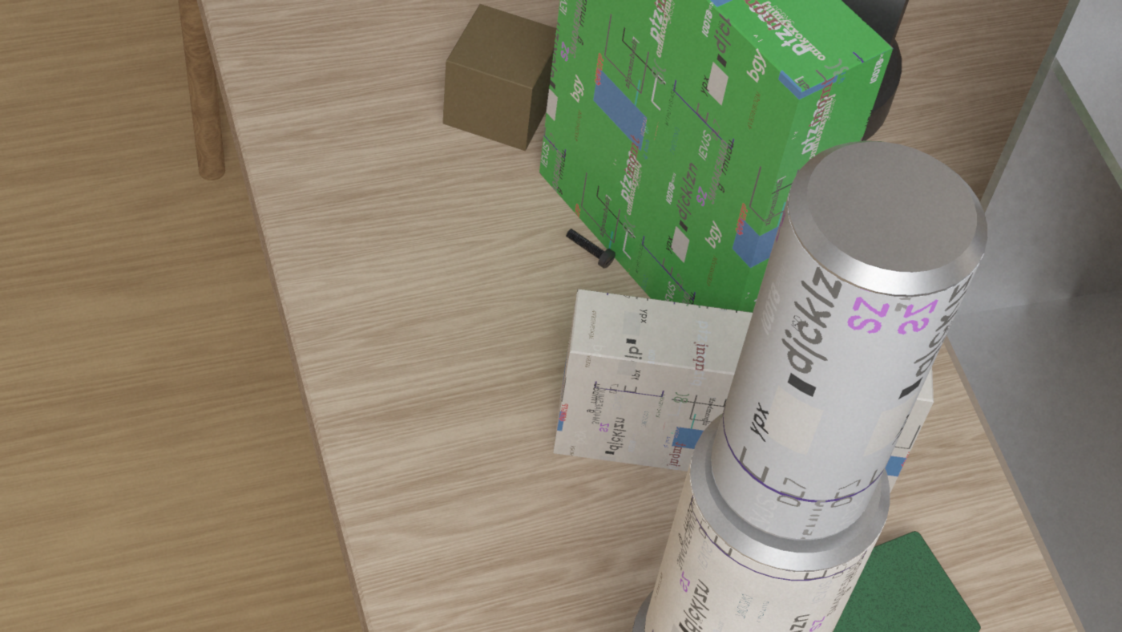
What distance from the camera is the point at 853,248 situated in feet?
1.407

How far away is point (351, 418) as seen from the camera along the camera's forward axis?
0.875 m

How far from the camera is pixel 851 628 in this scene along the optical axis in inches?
31.35

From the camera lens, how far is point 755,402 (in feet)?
1.605

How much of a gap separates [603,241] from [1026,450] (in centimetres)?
25.8

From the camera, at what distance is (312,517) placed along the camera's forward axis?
1.552m

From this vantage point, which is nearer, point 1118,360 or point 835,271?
point 835,271

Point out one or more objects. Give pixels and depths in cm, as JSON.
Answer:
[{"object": "cube", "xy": [499, 77], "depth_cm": 95.9}, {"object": "can", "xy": [844, 334], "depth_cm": 44.3}]

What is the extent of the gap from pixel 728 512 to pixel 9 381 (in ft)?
4.016

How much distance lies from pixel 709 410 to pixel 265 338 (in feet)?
3.013

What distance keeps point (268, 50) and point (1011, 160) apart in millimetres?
455

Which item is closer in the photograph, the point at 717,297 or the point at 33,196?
the point at 717,297

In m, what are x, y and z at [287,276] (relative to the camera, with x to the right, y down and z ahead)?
(-0.151, -0.022, 0.927)

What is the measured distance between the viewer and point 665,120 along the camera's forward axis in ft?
2.769

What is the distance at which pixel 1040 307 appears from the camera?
95.3 centimetres

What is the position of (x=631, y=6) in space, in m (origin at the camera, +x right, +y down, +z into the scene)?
(0.035, -0.152, 0.824)

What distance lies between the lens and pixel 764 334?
47.0cm

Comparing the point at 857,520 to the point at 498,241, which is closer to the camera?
the point at 857,520
